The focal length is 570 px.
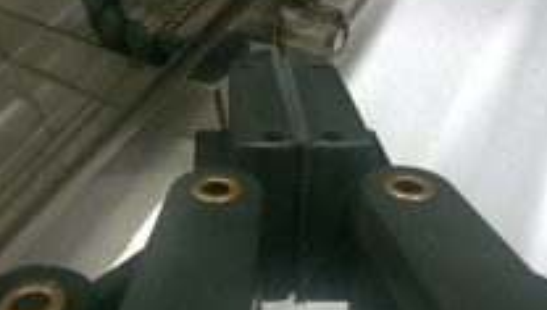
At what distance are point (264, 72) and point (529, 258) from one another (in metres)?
0.10

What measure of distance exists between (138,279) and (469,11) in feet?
0.68

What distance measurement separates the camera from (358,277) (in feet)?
0.27

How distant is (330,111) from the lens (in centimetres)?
9.0

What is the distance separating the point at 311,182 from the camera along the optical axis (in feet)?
0.27

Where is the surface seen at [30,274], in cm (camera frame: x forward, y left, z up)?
(6.2, 2.7, -1.3)

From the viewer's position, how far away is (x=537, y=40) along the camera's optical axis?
21.5 cm

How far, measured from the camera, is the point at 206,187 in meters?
0.08

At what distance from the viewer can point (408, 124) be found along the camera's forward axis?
19.6cm

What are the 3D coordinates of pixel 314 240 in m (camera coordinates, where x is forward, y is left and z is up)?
(0.085, -0.006, -0.012)

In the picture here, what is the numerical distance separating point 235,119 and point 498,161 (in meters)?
0.12

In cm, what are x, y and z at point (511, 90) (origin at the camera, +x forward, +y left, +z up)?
(20.1, -8.2, 2.3)

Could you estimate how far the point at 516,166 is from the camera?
0.18 metres

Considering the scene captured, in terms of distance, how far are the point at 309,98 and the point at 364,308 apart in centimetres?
3.4

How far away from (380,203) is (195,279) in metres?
0.03

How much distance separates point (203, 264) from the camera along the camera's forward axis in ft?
0.20

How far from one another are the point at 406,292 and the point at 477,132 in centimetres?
13.9

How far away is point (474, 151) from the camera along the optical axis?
0.19 meters
